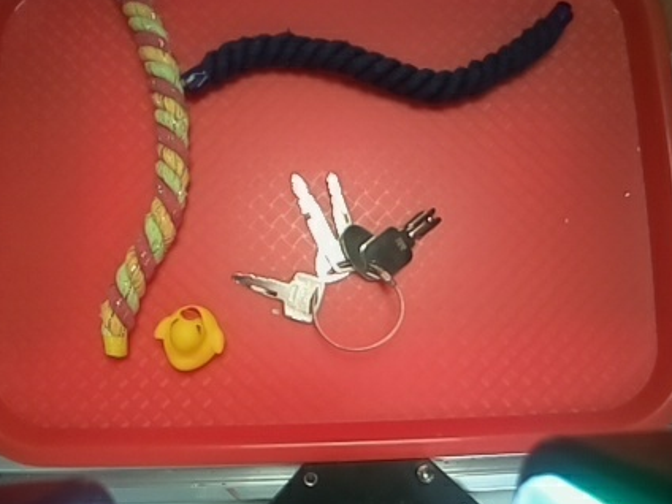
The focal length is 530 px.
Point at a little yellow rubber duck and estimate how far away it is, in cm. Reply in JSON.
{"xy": [189, 339], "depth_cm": 28.1}
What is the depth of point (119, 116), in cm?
29.5
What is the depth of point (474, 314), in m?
0.293
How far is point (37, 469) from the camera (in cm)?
28.2
